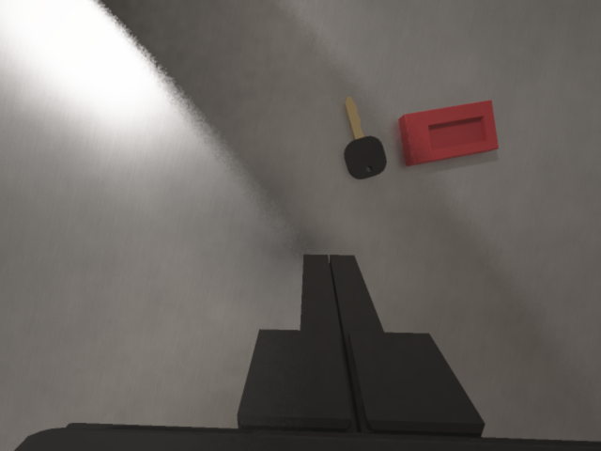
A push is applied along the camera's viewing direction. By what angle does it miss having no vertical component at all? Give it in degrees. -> 85
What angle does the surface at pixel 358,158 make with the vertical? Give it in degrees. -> 90
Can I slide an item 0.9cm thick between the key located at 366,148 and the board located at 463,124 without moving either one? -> Yes
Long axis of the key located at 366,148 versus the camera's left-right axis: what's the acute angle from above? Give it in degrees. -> 73
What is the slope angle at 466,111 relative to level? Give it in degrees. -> 0
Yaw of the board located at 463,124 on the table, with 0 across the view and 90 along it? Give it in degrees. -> 11
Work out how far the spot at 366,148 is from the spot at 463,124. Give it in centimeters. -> 6.7
